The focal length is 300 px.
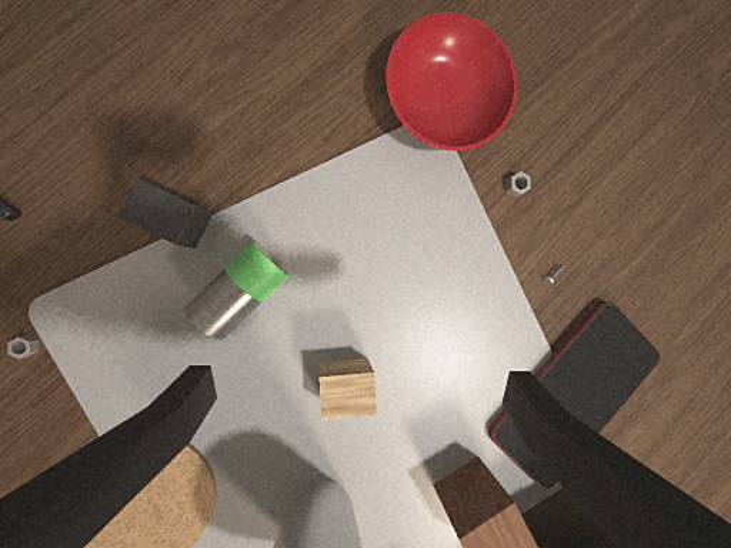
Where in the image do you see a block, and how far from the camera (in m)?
[347,388], 0.196 m

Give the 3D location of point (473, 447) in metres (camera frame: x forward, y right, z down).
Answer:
(0.240, 0.087, 0.140)

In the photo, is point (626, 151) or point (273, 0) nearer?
point (273, 0)

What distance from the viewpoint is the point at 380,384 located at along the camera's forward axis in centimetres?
23.0

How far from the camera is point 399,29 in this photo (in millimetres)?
231

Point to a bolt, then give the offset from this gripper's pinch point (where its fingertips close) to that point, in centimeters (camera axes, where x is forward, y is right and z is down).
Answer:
(550, 278), offset (13.9, 15.2, -3.4)

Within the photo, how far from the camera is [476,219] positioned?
0.238 meters

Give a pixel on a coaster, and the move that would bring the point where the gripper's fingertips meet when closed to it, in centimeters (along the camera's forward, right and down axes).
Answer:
(166, 508), offset (10.8, -13.9, 12.7)

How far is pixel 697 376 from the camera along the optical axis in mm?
266

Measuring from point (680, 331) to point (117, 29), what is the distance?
0.507m

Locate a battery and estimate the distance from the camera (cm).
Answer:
(236, 291), 18.6 cm

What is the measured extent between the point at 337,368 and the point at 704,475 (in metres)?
0.350

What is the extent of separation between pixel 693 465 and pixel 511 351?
206mm

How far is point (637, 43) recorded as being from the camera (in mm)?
255

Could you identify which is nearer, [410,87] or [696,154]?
[410,87]

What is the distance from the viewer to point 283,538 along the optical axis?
18.0 centimetres

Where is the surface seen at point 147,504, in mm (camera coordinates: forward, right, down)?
(208, -152, 161)

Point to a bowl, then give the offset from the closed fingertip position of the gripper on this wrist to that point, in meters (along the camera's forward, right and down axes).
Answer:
(451, 82), offset (0.129, 0.069, -0.187)

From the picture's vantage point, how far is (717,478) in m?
0.269

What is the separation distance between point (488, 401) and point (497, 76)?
25.2cm

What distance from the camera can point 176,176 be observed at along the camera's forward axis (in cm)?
21.3

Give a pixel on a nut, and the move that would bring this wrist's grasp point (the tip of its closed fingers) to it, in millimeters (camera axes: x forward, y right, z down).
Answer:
(523, 181), offset (139, 129, -112)

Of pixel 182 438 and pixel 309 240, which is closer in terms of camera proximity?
pixel 182 438
